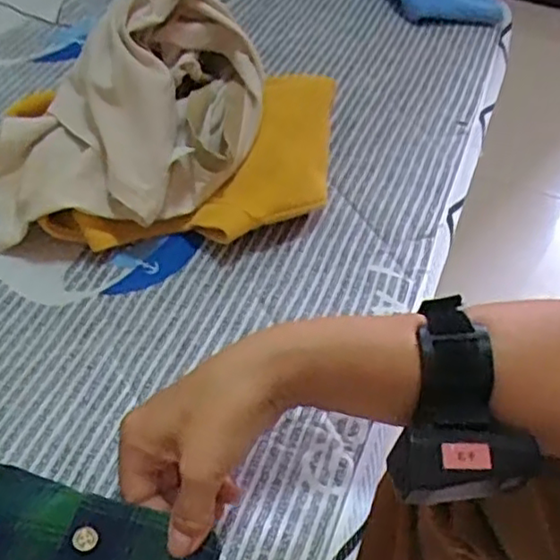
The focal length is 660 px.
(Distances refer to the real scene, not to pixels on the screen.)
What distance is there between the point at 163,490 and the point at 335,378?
0.113 m

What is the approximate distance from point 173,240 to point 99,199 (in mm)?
67

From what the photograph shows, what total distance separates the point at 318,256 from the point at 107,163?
0.549 ft

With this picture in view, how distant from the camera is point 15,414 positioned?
15.65 inches

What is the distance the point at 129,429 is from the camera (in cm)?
32.3

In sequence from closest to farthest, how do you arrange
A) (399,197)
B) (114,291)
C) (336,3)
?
(114,291) < (399,197) < (336,3)

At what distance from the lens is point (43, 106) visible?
1.765 ft

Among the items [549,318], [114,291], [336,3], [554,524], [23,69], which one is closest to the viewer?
[549,318]

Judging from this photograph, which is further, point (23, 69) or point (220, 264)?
point (23, 69)

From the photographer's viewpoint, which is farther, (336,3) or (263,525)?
(336,3)

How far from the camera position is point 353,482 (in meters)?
0.387

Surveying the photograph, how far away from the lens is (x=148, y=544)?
12.59 inches

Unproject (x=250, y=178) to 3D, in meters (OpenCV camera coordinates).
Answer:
(-0.021, -0.073, 0.480)

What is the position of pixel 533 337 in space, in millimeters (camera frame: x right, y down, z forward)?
(127, 29, 338)

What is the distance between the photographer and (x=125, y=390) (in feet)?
1.362

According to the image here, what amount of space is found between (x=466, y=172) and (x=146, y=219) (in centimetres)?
29.4

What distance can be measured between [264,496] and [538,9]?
1.820 meters

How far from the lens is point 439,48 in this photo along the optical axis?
0.719 metres

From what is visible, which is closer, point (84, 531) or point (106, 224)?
point (84, 531)

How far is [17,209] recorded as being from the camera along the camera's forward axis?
18.60 inches

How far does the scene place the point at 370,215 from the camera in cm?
53.2

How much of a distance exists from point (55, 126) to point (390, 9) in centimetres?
44.6

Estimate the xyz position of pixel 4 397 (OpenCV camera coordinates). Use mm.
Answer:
(-172, 74, 405)
